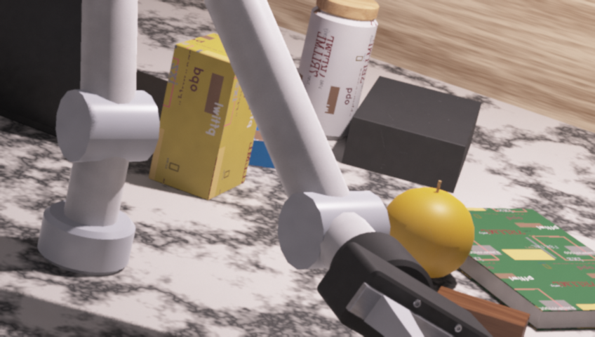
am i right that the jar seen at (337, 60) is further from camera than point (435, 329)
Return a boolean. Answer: True
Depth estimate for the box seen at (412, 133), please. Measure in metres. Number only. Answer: 1.61
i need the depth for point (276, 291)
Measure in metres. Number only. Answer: 1.29
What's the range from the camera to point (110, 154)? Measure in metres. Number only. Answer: 1.22
